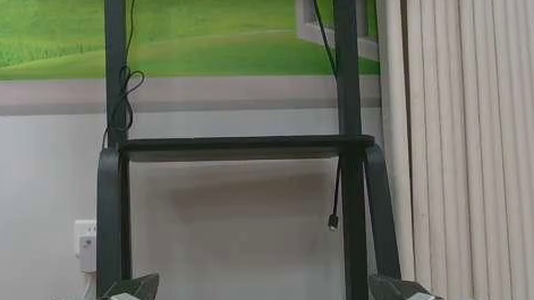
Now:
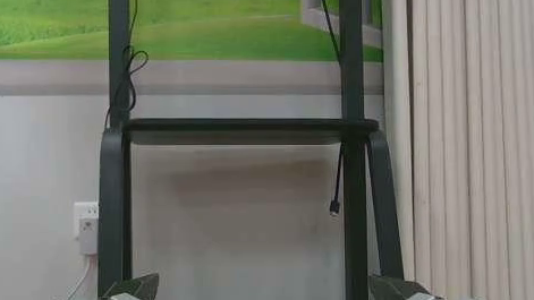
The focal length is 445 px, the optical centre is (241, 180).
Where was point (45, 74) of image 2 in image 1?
[45, 93]
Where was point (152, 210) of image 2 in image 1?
[152, 226]
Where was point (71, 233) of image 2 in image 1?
[72, 251]
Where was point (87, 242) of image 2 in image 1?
[87, 260]
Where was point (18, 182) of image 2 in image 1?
[19, 201]
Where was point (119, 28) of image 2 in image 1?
[116, 49]
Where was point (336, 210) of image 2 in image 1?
[334, 224]
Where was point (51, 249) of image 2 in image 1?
[52, 267]
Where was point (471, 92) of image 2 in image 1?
[467, 103]
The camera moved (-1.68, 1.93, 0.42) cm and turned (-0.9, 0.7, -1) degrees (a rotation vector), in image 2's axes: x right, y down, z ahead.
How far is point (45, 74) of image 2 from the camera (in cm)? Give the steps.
In image 1: (45, 93)
Lens distortion: small
Without the rotation = (45, 93) rotated by (0.9, -0.7, 1) degrees = (39, 82)
Disparity in y = 82 − 74 = 8 px, too small to triangulate
Depth ≈ 103.2 cm
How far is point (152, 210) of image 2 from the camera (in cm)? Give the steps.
In image 1: (152, 226)
Lens distortion: small
Without the rotation = (152, 226) rotated by (0.9, -0.7, 1) degrees = (146, 217)
Disparity in y = 217 − 210 = 7 px, too small to triangulate
Depth ≈ 105.6 cm
